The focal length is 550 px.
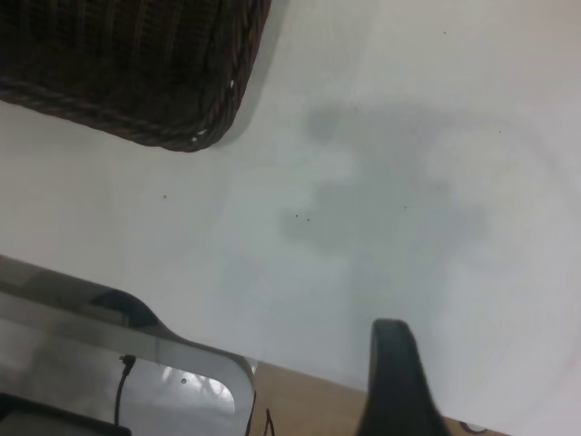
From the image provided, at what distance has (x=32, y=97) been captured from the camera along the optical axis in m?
0.337

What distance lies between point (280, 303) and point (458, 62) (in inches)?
9.36

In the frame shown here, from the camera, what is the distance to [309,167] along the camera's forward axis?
44.1cm

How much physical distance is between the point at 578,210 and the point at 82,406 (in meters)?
0.709

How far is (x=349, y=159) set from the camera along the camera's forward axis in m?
0.440

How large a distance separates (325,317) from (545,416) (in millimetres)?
207

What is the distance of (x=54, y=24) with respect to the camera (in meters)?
0.414

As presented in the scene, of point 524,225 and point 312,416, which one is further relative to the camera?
point 312,416

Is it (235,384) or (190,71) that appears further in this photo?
(235,384)

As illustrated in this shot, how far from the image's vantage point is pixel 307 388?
129.3 cm

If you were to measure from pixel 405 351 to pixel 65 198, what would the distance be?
0.394 meters

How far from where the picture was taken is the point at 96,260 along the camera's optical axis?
0.454 metres

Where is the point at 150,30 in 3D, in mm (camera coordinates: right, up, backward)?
(-100, 142, -412)

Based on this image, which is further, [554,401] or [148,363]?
[148,363]

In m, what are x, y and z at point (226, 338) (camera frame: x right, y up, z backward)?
(-0.050, -0.097, -0.464)

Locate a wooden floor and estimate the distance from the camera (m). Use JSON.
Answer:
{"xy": [308, 399], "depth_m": 1.298}

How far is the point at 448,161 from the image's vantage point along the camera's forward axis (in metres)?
0.440

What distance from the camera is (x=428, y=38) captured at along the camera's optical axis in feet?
1.395
